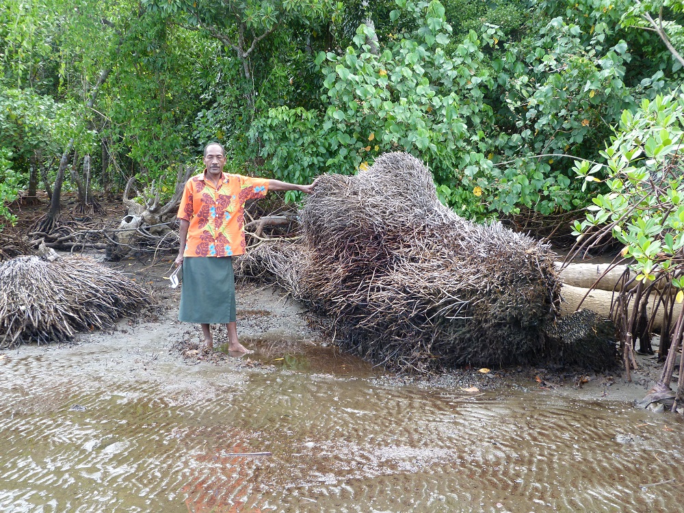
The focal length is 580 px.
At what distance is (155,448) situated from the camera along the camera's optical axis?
365 cm

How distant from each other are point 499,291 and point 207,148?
9.37 ft

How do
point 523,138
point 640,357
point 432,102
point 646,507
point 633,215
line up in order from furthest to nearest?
point 523,138 → point 432,102 → point 640,357 → point 633,215 → point 646,507

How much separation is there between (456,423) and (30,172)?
1094 centimetres

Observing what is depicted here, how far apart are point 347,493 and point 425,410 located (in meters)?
1.29

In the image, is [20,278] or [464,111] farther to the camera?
[464,111]

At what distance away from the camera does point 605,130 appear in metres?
8.20

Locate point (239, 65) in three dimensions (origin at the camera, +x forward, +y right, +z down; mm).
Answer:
(8539, -1514, -2811)

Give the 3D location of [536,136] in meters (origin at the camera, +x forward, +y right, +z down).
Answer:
(8.24, 2.76, -1.70)

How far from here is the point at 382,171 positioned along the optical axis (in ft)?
19.1

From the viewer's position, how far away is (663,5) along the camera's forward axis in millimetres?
6691

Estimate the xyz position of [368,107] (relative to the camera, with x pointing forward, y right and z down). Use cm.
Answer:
(695, 32, -178)

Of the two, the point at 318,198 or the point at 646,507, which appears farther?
the point at 318,198

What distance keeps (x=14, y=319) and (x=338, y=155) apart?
4152mm

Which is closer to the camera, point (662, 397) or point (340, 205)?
point (662, 397)

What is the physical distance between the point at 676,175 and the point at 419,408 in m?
2.76

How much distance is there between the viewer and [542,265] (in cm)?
475

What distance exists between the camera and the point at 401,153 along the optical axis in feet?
19.6

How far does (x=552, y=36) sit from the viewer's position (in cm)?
770

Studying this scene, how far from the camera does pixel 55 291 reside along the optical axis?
6.15 meters

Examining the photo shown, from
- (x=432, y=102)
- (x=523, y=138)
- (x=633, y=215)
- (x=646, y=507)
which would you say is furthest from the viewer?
(x=523, y=138)

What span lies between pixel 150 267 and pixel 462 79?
18.0ft

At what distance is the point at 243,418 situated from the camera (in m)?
4.10
